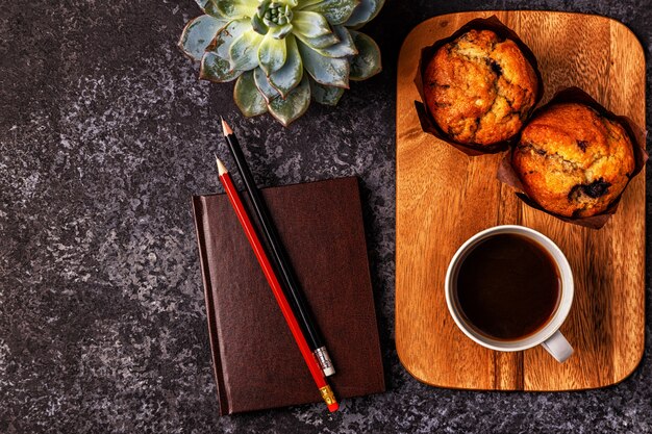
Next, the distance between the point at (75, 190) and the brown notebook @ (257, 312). 15.6 centimeters
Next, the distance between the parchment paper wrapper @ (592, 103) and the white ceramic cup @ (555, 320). 14.1 centimeters
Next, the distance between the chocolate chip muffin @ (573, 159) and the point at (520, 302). 10.4 centimeters
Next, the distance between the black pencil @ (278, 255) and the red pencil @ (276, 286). 2.1 centimeters
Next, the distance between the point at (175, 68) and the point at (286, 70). 11.1 centimeters
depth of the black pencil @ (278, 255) 67.6 centimeters
